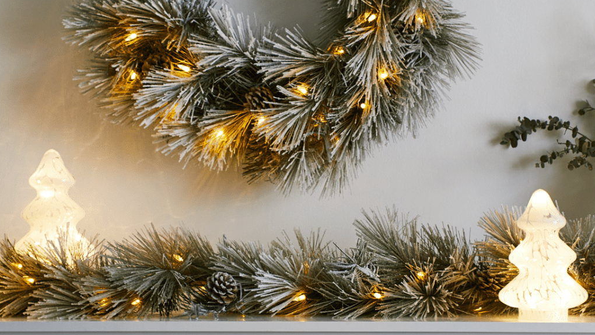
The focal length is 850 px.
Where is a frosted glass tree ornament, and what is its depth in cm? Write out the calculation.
Location: (542, 266)
Endpoints: (539, 190), (545, 321)
Size in pixels = √((545 - 539)² + (321 - 190)²) = 131 px
True size ≈ 18.9 cm
Distance from the camera = focal length × true size / size in pixels = 850 × 18.9 / 131 = 122.6 cm
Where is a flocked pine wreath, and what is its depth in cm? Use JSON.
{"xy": [267, 65], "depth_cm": 134.1}
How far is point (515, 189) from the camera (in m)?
1.44
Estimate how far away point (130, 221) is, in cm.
142.9
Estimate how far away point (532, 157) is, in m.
1.44
